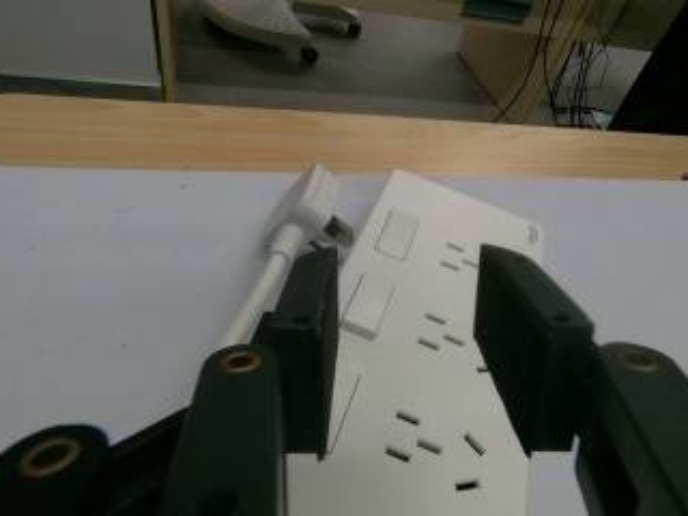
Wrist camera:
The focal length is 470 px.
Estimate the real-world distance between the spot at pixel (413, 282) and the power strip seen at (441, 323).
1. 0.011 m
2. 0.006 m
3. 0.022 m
3

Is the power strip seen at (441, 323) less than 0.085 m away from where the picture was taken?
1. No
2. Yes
1

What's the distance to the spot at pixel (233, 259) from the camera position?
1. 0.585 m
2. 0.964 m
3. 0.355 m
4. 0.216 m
4

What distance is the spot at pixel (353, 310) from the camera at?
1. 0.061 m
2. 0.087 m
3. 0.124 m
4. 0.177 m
4

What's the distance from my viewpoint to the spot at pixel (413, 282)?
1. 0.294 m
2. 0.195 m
2

